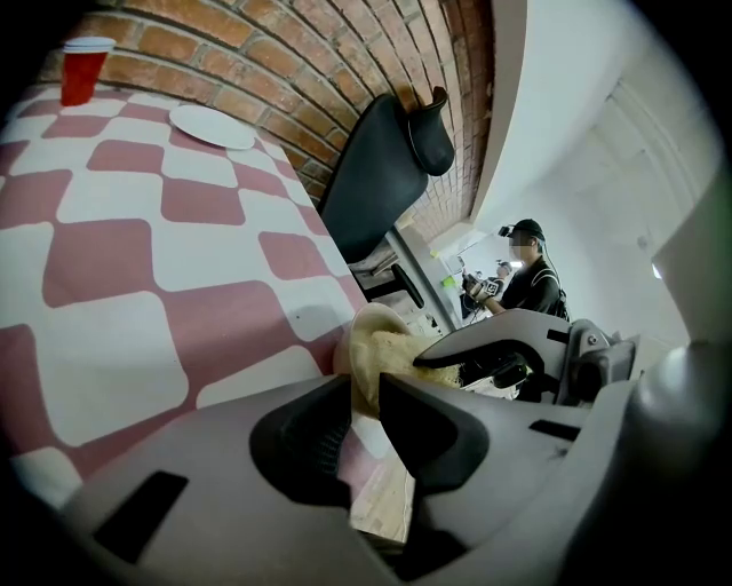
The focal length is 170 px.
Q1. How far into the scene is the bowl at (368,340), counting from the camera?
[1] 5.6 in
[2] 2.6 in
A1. [1] 5.6 in

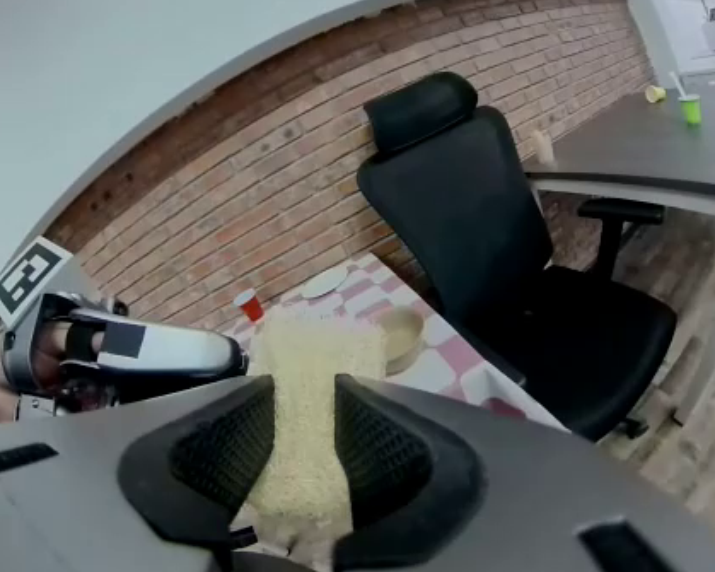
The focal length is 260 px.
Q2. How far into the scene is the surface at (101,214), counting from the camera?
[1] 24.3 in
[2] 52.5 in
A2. [1] 24.3 in

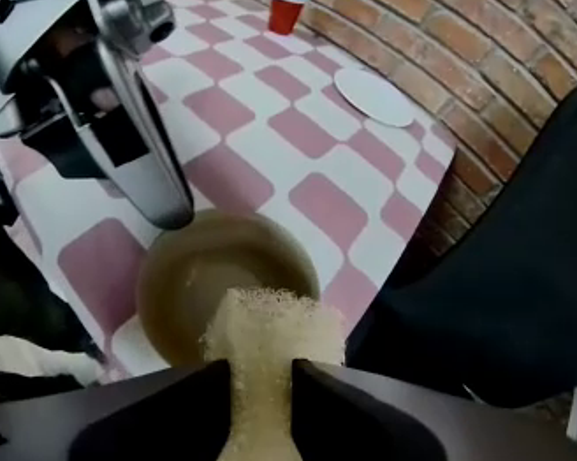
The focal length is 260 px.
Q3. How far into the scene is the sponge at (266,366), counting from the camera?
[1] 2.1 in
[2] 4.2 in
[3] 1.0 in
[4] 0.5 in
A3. [2] 4.2 in

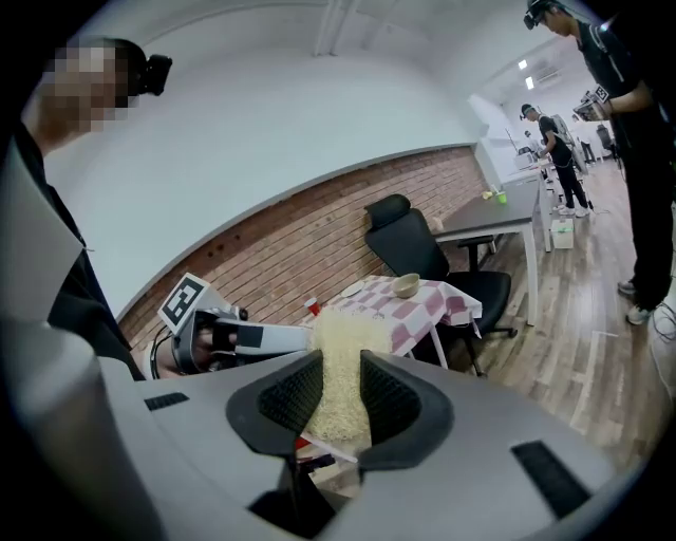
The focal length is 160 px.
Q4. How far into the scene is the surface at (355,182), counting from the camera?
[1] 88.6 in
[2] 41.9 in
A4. [2] 41.9 in

